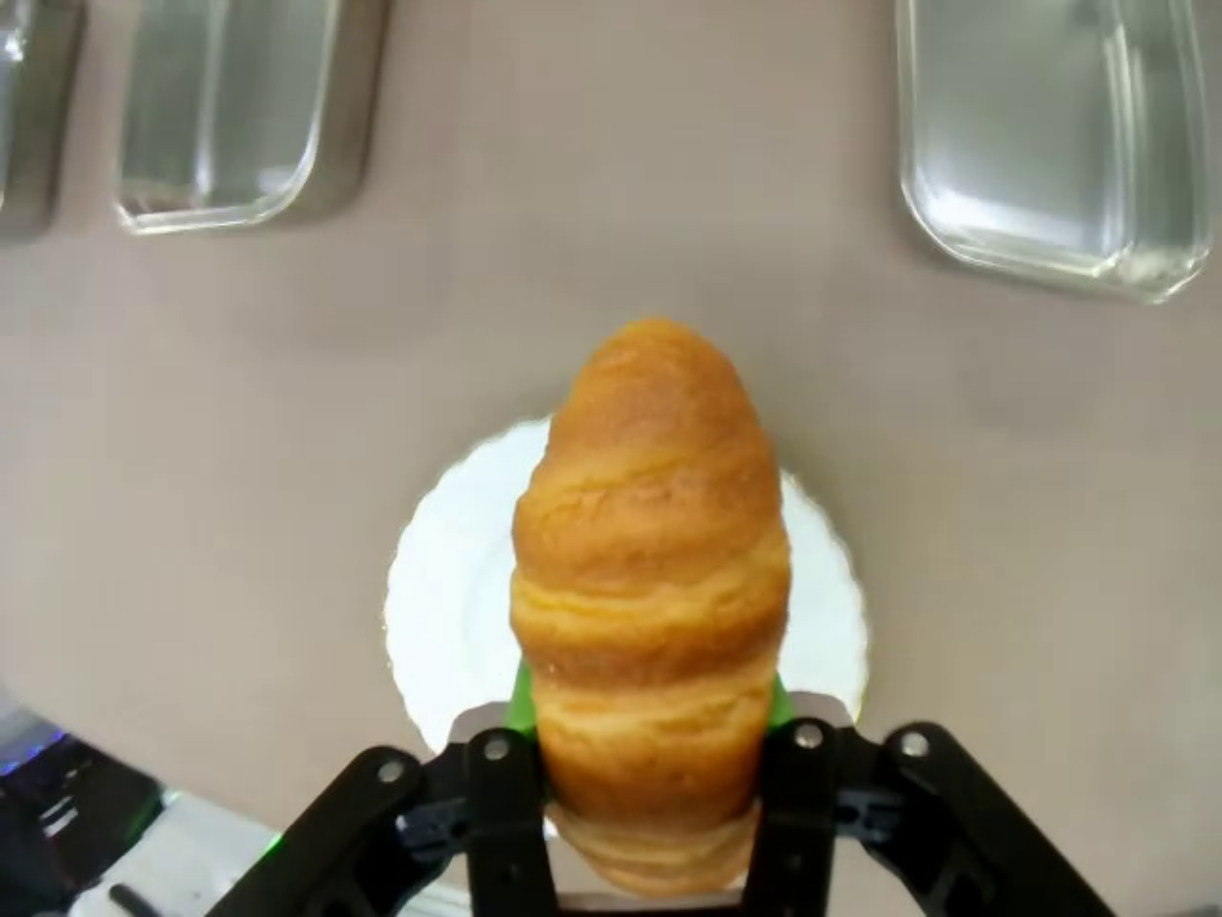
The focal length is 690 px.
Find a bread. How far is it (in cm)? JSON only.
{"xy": [652, 577], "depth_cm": 9.7}
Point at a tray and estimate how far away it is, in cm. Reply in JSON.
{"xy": [249, 90], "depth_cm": 27.0}
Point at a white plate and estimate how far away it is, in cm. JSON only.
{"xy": [451, 644], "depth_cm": 31.1}
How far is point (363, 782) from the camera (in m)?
0.094
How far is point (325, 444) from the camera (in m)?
0.314
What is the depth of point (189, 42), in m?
0.254
